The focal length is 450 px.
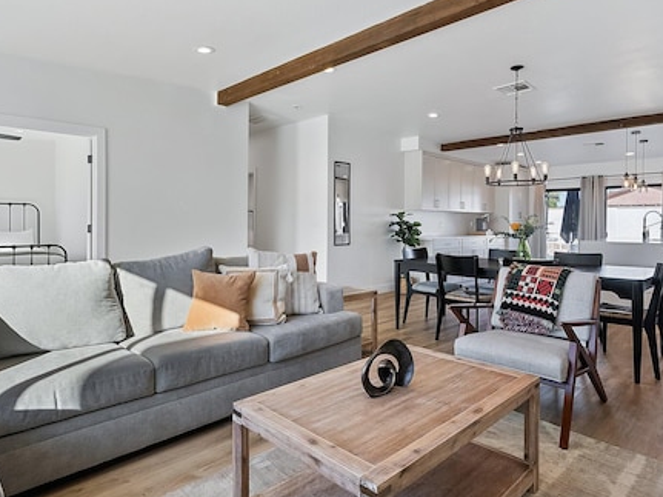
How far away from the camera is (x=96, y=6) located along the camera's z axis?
2.73 metres

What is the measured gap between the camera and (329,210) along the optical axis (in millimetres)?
6104

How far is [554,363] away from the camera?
8.00ft

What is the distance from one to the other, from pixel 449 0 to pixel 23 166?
20.6 ft

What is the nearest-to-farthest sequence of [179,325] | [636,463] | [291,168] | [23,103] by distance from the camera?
1. [636,463]
2. [179,325]
3. [23,103]
4. [291,168]

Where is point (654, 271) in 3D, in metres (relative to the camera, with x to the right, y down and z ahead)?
(2.82, 0.20, 3.87)

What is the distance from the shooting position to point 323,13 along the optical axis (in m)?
2.85

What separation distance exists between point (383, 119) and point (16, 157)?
516cm

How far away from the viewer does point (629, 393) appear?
10.1 feet

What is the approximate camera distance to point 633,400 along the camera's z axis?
2959 mm

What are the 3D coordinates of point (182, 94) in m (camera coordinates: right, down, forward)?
(-1.47, -1.52, 4.37)

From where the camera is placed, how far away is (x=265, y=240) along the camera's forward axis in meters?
6.91

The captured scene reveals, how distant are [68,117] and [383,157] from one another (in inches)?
176

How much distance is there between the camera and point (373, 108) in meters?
5.45

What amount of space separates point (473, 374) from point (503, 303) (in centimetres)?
117

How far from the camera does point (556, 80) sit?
416 centimetres

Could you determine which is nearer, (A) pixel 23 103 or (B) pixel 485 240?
(A) pixel 23 103

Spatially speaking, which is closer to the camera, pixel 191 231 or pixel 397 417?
pixel 397 417

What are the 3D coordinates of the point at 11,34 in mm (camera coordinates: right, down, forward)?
(-2251, -1509, 3123)

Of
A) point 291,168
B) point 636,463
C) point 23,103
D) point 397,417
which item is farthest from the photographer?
point 291,168

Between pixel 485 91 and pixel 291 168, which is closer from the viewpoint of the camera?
pixel 485 91

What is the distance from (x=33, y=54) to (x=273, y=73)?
1881 mm

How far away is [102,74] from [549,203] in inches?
355
